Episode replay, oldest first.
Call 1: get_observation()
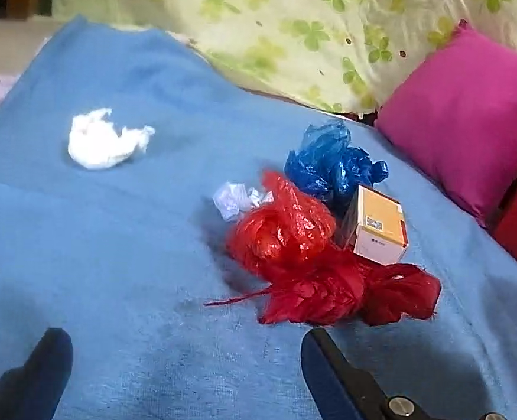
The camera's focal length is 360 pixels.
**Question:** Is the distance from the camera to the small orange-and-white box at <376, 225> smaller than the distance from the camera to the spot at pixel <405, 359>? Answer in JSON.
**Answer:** {"value": false}

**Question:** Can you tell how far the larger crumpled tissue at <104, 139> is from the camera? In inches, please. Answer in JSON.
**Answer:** {"value_in": 11.8}

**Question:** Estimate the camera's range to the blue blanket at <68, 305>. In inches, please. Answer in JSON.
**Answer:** {"value_in": 7.3}

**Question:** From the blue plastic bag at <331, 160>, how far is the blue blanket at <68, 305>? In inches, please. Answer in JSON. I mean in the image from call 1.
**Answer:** {"value_in": 10.2}

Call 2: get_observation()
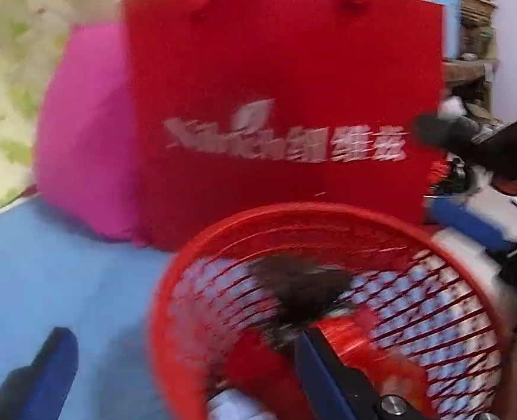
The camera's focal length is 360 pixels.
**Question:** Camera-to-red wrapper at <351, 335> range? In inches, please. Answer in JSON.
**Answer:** {"value_in": 9.4}

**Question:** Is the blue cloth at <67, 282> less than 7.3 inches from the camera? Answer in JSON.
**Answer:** {"value": false}

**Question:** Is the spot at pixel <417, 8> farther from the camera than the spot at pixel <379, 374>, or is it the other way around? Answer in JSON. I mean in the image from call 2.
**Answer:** {"value": "spot at pixel <417, 8>"}

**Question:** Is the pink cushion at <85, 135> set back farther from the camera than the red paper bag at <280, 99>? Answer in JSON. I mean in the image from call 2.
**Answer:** {"value": true}

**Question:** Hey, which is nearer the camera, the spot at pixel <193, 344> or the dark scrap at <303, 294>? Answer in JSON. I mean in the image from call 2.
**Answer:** {"value": "spot at pixel <193, 344>"}

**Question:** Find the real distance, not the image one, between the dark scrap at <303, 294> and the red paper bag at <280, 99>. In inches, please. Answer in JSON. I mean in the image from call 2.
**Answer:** {"value_in": 6.9}

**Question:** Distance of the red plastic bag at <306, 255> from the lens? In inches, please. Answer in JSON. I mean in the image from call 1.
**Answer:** {"value_in": 9.1}

